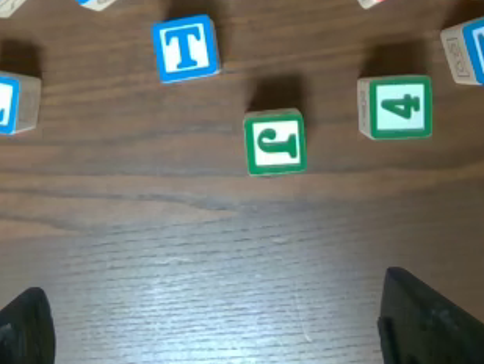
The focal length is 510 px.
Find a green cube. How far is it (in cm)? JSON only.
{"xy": [392, 98], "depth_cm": 25.0}
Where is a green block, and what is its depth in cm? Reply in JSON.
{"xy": [274, 127], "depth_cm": 25.7}
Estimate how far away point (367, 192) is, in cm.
28.6
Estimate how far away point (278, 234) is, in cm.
29.5
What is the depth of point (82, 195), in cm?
30.5
